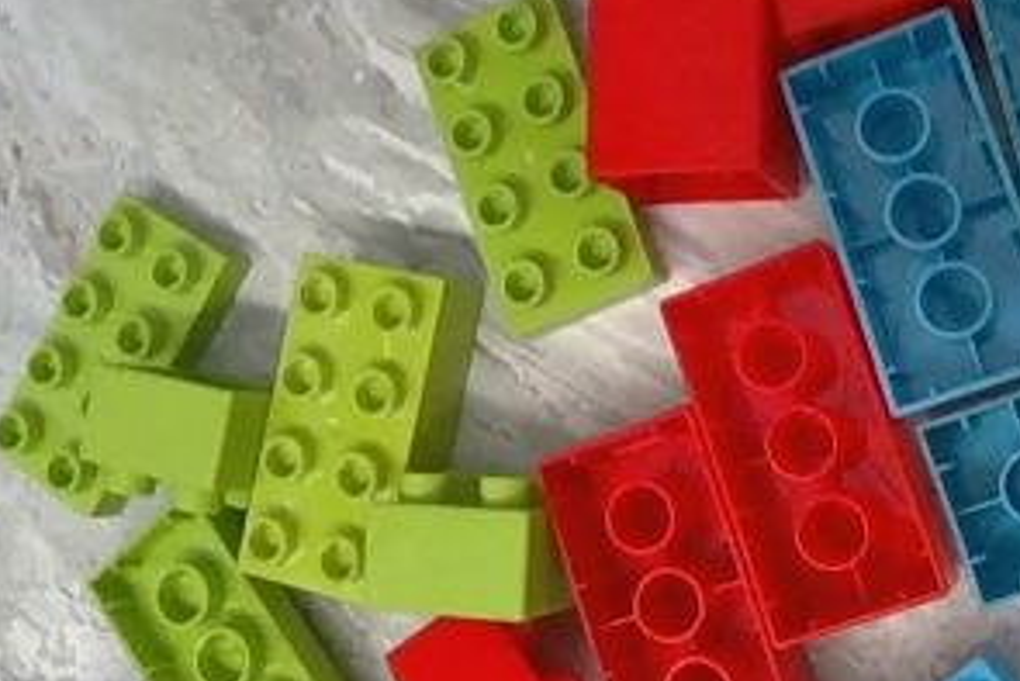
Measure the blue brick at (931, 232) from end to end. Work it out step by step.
Physical size ≈ 6.4 cm
Edges: (865, 40), (986, 390)
Size in pixels = √((986 − 865)² + (390 − 40)²) = 370 px
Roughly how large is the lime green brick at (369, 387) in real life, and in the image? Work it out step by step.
Physical size ≈ 6.2 cm
Edges: (327, 593), (393, 272)
Size in pixels = √((393 − 327)² + (593 − 272)²) = 328 px
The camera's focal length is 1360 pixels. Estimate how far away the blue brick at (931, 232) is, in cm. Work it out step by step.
Distance from the camera = focal length × physical size / size in pixels = 1360 × 6.4 / 370 = 23.5 cm
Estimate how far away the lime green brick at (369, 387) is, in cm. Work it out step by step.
Distance from the camera = focal length × physical size / size in pixels = 1360 × 6.2 / 328 = 25.7 cm
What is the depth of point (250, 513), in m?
0.26
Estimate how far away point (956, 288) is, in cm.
23.1
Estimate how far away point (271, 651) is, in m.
0.27
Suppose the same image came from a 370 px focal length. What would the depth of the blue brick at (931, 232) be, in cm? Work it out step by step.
Distance from the camera = focal length × physical size / size in pixels = 370 × 6.4 / 370 = 6.4 cm
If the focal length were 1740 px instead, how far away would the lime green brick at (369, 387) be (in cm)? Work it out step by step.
Distance from the camera = focal length × physical size / size in pixels = 1740 × 6.2 / 328 = 32.9 cm
